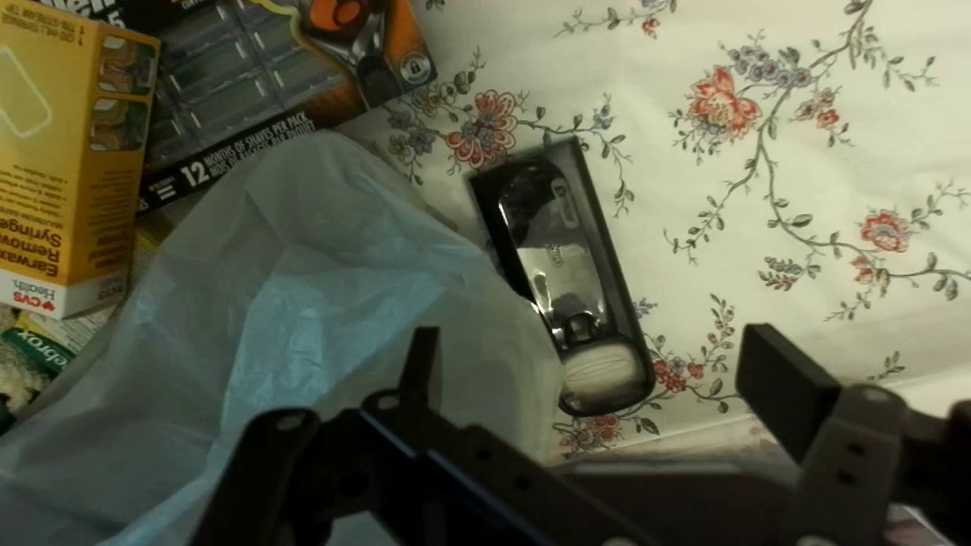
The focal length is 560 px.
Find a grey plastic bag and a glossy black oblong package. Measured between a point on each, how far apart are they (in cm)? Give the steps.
Grey plastic bag: at (308, 264), depth ≈ 24.2 cm
Glossy black oblong package: at (534, 194), depth ≈ 28.3 cm
Difference across the image ≈ 10.8 cm
Depth difference = 28.3 - 24.2 = 4.1 cm
Distance = sqrt(difference across the image^2 + depth difference^2) = sqrt(10.8^2 + 4.1^2) = 11.6 cm
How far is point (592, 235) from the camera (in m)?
0.287
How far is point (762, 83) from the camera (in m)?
0.269
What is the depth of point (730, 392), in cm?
31.7
